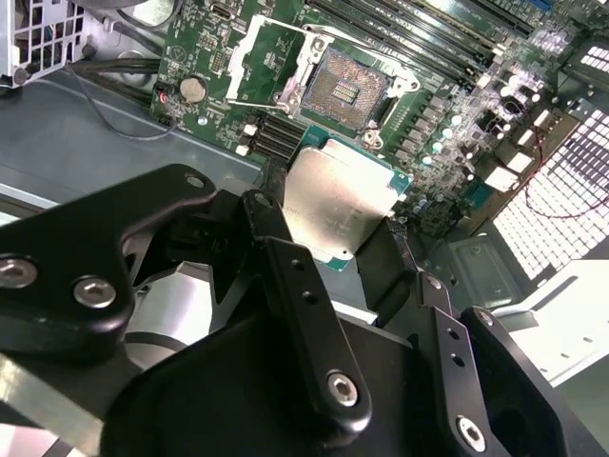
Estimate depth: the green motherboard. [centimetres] 30.2 cm
